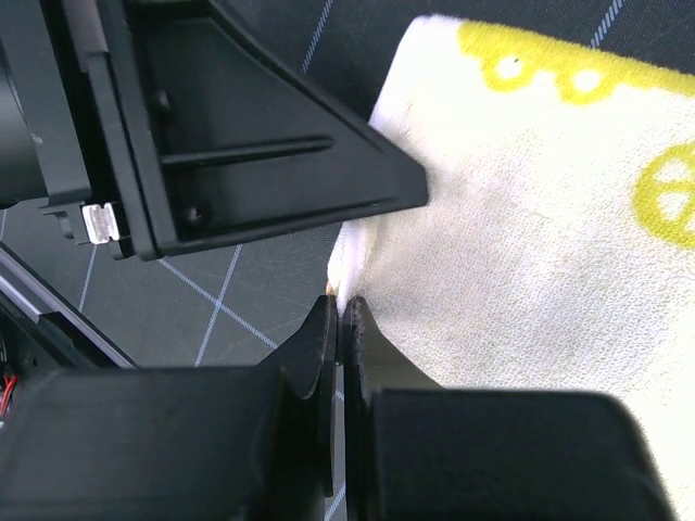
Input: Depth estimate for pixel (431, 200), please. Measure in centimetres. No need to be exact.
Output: 16 centimetres.
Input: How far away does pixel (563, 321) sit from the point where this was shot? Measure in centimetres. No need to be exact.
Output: 14 centimetres.
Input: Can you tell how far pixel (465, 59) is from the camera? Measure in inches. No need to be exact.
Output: 5 inches.
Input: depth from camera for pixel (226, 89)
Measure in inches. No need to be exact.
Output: 5 inches.
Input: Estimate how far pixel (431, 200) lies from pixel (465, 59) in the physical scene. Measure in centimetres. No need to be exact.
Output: 5 centimetres.
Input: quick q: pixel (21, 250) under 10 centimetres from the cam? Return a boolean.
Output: False
